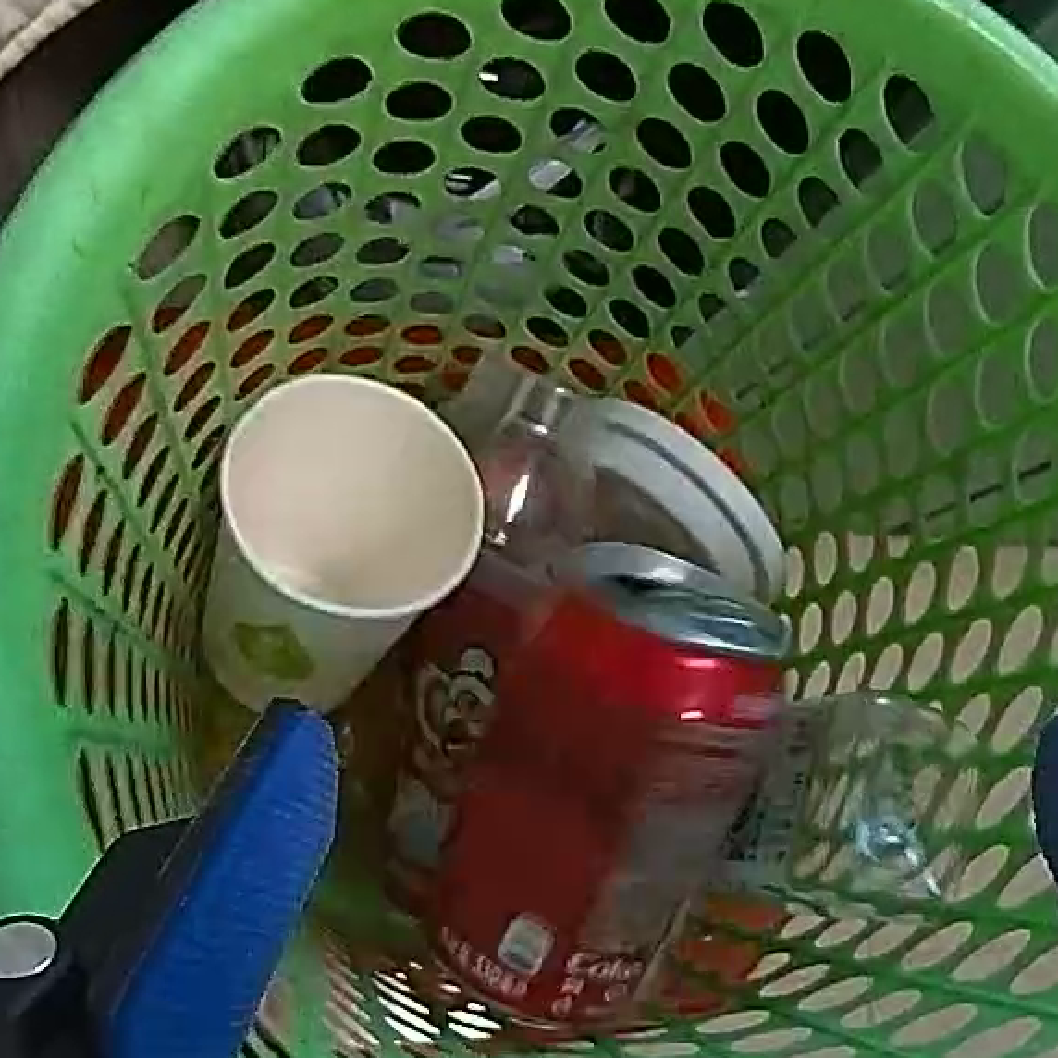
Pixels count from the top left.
Give me the width of the red can at [618, 764], please. Measure in cm. 6.1 cm
how far away is the paper cup at [352, 498] from the green basket at [690, 147]
Measure in cm. 12.2 cm
